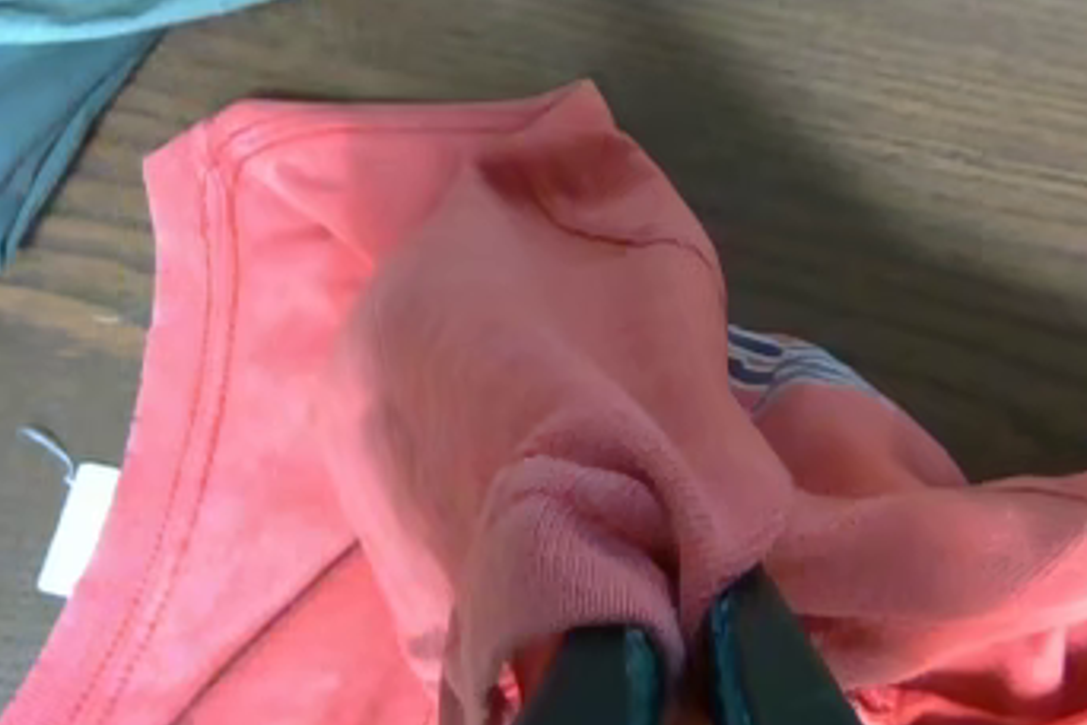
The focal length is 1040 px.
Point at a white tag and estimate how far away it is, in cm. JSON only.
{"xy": [93, 481], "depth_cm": 26.5}
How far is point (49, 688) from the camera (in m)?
0.251
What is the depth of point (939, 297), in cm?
32.8
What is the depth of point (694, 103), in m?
0.326
